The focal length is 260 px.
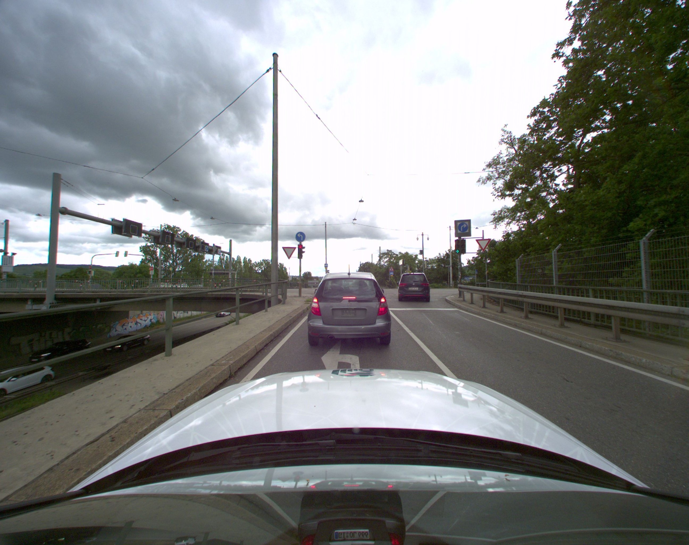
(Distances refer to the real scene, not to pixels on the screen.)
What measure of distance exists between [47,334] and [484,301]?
144 feet

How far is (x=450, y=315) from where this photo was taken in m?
9.30

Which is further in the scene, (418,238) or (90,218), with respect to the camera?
(418,238)

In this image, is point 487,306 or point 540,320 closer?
point 540,320

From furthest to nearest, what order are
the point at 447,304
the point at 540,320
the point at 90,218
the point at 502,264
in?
1. the point at 90,218
2. the point at 502,264
3. the point at 447,304
4. the point at 540,320

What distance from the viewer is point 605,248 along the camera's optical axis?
12.0 meters

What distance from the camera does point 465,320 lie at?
829 cm

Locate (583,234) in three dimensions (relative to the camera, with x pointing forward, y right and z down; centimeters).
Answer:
(940, 852, -132)

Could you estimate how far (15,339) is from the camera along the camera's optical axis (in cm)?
2593

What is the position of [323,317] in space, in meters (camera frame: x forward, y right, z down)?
(5.19, -0.51, 0.91)

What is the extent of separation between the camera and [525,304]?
26.2 feet

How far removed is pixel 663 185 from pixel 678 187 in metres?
0.51

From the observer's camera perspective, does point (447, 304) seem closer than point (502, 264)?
Yes

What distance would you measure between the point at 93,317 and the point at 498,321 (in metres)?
46.6

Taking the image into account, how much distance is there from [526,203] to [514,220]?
21.5ft

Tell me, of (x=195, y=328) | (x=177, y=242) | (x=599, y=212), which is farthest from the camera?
(x=195, y=328)

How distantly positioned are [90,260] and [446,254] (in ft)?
207

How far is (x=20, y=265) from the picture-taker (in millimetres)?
39426

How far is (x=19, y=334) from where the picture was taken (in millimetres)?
26267

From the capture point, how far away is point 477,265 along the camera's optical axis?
4638 cm

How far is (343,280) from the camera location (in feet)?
20.6

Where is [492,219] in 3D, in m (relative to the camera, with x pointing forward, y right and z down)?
(19.89, 11.09, -3.89)

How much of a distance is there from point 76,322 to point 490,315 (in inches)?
1779
